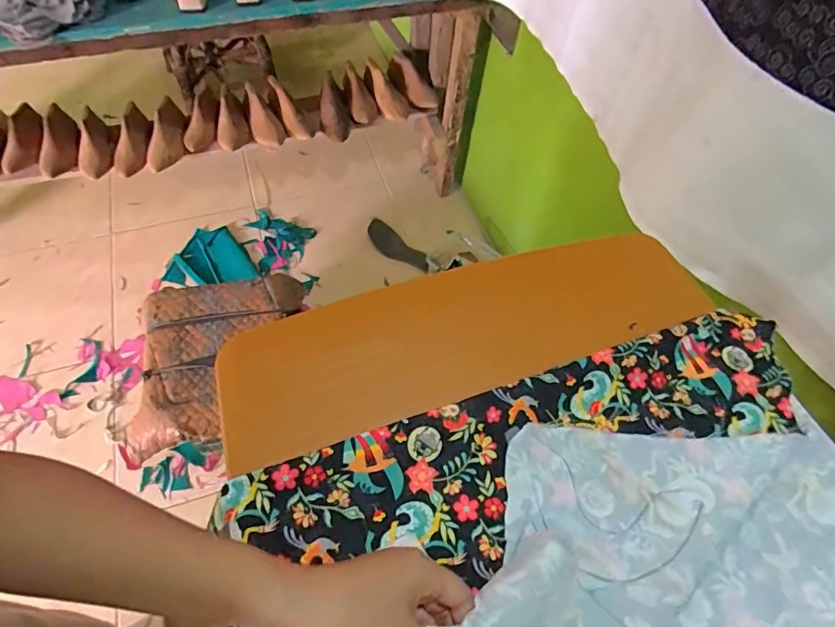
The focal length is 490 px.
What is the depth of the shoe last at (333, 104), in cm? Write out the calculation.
Endpoints: (327, 74), (344, 140)
Physical size ≈ 18.1 cm
Size in pixels = √((344 - 327)² + (140 - 74)²) = 68 px
Depth = focal length · physical size / size in pixels = 490 · 18.1 / 68 = 130.4 cm
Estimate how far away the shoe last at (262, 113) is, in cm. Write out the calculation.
Endpoints: (244, 86), (283, 142)
Physical size ≈ 17.4 cm
Size in pixels = √((283 - 244)² + (142 - 86)²) = 68 px
Depth = focal length · physical size / size in pixels = 490 · 17.4 / 68 = 125.4 cm
